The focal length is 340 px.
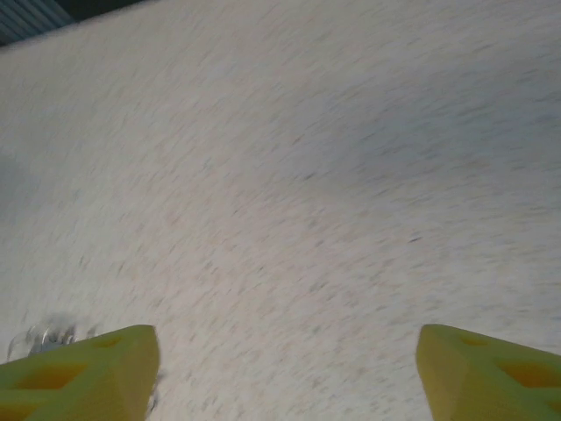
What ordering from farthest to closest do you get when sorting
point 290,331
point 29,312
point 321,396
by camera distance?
1. point 29,312
2. point 290,331
3. point 321,396

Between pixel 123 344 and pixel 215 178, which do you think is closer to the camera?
pixel 123 344

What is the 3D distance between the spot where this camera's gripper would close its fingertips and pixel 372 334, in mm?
176

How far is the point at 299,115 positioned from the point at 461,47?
0.151m

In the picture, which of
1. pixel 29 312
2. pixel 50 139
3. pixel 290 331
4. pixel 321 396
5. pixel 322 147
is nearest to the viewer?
pixel 321 396

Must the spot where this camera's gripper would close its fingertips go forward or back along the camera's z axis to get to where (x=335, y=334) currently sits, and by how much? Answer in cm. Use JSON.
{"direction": "forward", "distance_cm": 16.4}

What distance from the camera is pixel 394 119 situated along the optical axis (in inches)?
11.56

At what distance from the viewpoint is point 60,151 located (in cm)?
42.4

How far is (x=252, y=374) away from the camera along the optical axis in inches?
10.53

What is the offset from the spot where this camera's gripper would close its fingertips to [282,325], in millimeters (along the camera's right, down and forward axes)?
(-1, 54, 178)

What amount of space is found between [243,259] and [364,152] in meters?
0.139

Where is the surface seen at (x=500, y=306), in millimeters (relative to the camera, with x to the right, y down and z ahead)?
(147, 62, 228)

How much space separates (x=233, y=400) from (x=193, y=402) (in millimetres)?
36

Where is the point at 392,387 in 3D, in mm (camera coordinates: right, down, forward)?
(76, 119, 235)

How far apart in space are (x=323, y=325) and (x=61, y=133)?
40.2 cm

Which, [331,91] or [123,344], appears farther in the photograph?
[331,91]

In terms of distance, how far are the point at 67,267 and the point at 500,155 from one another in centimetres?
42.1

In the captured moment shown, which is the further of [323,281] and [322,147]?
[322,147]

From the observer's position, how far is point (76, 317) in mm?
339

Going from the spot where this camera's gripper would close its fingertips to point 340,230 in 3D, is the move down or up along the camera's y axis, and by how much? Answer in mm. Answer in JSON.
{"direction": "up", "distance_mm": 21}

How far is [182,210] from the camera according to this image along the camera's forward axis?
33.6 cm

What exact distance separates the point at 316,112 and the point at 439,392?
27.6 cm

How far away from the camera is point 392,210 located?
0.889 ft

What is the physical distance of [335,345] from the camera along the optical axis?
25.5 centimetres

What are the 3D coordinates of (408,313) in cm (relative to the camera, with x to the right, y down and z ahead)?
(9.1, 7.1, 24.5)

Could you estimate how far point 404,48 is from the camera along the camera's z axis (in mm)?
311

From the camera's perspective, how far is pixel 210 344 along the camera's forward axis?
0.286 metres
